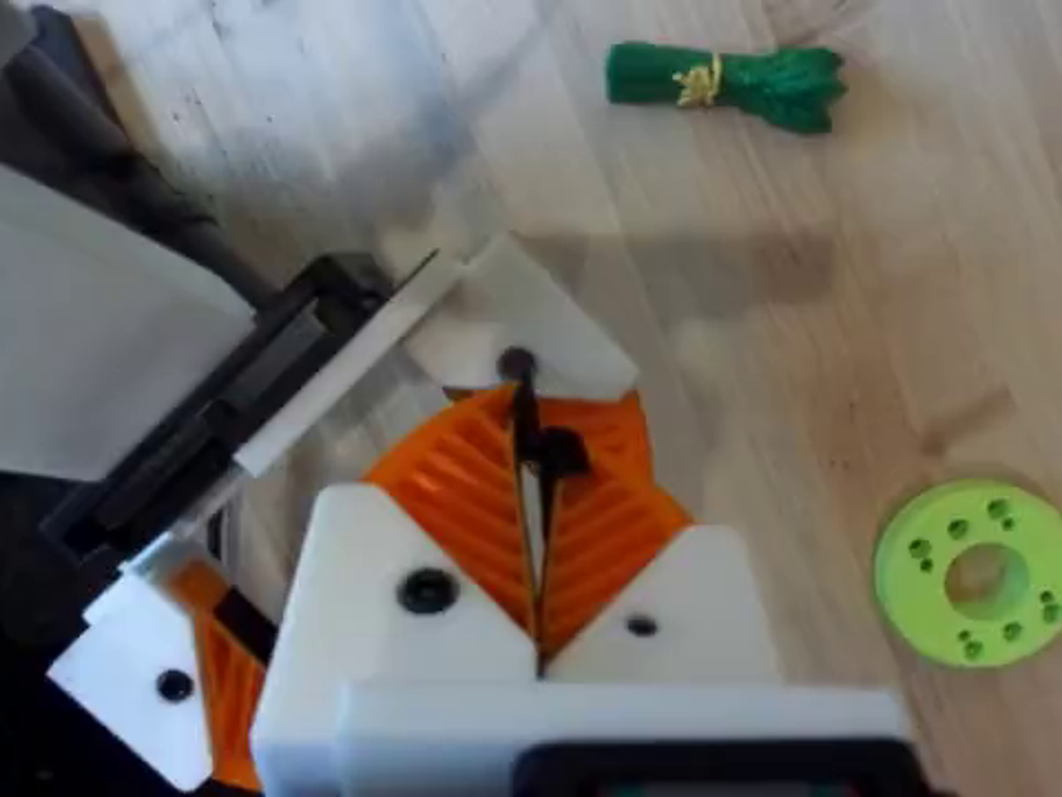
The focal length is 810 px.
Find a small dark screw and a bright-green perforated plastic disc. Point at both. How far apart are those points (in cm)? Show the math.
Small dark screw: pixel (428, 594), depth ≈ 14.1 cm
Bright-green perforated plastic disc: pixel (983, 629), depth ≈ 37.1 cm
Offset in the image plane ≈ 24.0 cm
Depth offset = 37.1 − 14.1 = 23.0 cm
Total distance = √(offset in the image plane² + depth offset²) = √(24.0² + 23.0²) = 33.2 cm
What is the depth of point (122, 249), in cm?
15.5
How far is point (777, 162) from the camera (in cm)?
36.2
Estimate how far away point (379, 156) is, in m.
0.372
